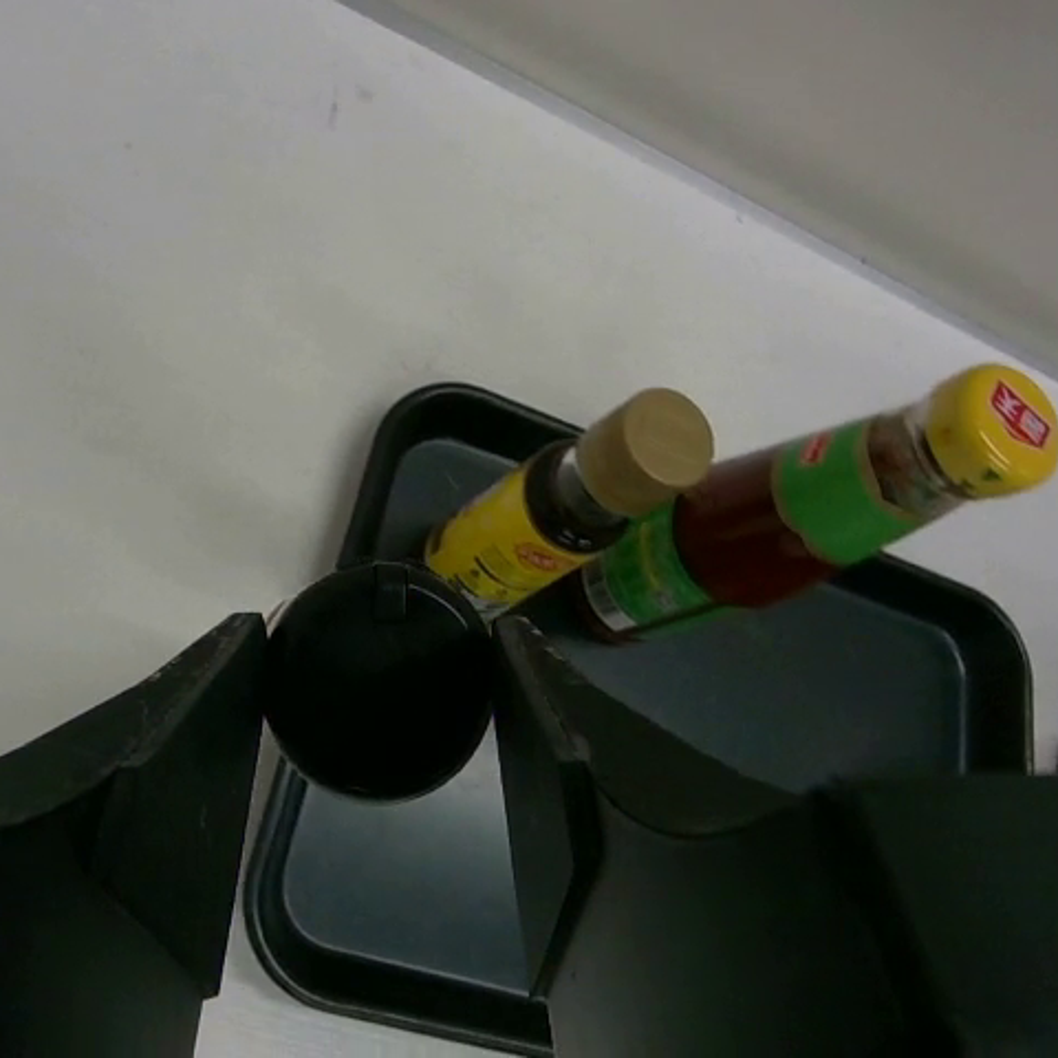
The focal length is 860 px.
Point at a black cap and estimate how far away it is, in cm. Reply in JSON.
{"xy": [380, 651], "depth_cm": 14.6}
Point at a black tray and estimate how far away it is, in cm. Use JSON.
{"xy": [893, 671], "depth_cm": 41.7}
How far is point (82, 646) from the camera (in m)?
0.31
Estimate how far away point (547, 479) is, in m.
0.26
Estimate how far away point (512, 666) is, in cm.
12.2
